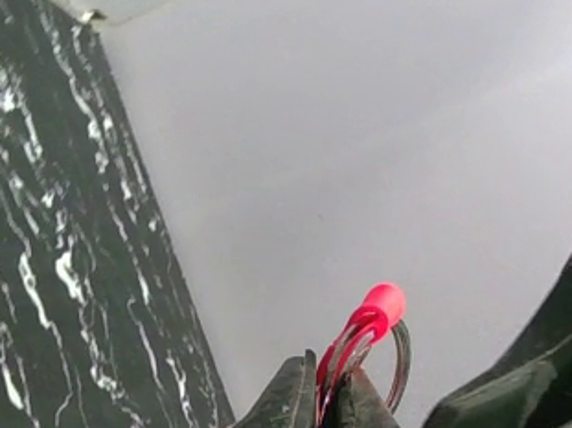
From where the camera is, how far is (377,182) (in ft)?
2.58

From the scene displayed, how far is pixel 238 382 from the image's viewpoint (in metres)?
0.77

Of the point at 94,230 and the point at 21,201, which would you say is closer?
the point at 21,201

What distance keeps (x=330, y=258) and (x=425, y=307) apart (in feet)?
0.38

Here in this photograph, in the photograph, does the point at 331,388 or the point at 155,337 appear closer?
the point at 331,388

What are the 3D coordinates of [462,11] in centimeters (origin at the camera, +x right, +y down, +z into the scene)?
(19.2, -21.7, 79.2)

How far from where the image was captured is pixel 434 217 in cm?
76.6

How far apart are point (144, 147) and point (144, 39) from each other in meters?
0.14

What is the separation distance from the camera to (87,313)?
54.1 cm

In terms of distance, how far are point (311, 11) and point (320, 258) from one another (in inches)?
10.93

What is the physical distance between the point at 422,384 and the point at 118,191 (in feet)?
1.20

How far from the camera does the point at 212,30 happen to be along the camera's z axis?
85.8cm

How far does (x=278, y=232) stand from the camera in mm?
802

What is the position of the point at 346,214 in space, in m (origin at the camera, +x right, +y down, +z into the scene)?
(0.067, 0.001, 0.788)

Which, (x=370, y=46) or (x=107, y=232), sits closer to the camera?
(x=107, y=232)

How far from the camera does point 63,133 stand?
63.4 centimetres

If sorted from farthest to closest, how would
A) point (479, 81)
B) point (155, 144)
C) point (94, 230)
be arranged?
point (155, 144)
point (479, 81)
point (94, 230)

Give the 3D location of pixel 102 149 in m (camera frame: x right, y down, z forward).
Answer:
(-0.171, -0.059, 0.700)

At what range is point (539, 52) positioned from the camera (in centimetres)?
76.4

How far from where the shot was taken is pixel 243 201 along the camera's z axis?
2.678ft

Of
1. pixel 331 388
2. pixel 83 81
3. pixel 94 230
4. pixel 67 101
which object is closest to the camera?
pixel 331 388

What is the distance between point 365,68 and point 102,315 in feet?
1.35

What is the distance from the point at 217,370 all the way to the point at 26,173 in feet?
1.02
